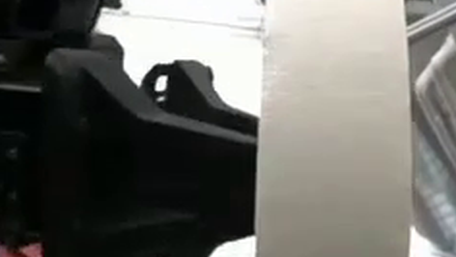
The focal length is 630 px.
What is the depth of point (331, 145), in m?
0.083
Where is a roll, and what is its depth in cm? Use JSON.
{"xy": [323, 211], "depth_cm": 8.2}
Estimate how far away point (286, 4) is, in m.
0.091
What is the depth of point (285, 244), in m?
0.081
